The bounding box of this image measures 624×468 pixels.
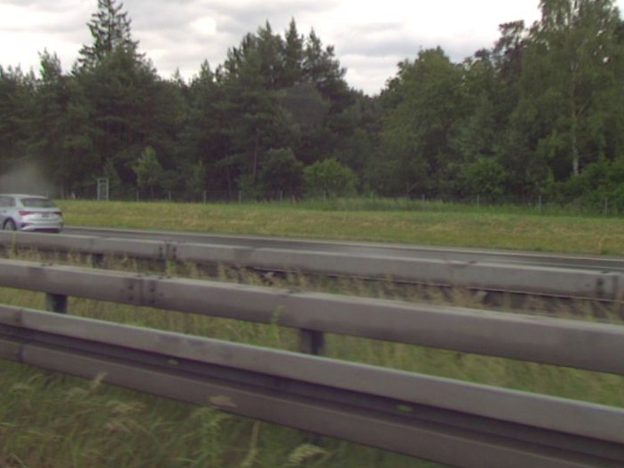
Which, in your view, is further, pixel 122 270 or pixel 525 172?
pixel 525 172

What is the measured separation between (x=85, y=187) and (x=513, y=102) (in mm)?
37068

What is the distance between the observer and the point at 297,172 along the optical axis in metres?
62.9

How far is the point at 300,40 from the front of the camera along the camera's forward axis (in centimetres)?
7028

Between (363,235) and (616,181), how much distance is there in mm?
15442

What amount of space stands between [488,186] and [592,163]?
6.74m

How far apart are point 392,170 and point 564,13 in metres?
15.2

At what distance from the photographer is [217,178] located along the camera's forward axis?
71.4 meters

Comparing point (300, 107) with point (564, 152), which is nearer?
point (564, 152)

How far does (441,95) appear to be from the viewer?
66.5 m

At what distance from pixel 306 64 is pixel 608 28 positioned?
80.9ft

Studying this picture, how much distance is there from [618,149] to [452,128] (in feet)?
46.1

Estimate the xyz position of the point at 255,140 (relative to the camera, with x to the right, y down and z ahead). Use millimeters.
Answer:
(-4106, -6547, 63179)

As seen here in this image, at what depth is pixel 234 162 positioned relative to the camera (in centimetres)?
6462

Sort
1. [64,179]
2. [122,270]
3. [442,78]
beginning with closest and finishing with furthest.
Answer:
[122,270], [442,78], [64,179]

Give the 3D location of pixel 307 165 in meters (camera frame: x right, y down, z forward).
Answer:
(-0.39, -5.47, 71.83)

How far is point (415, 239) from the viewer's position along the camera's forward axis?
4032 cm

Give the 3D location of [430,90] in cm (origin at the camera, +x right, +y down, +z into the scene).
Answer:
(885, -1053, 6645)

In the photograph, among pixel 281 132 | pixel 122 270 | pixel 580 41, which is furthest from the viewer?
pixel 281 132

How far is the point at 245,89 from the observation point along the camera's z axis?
6374 centimetres

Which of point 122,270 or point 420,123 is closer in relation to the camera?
point 122,270

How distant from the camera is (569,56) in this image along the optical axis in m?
50.9

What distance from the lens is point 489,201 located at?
176 ft
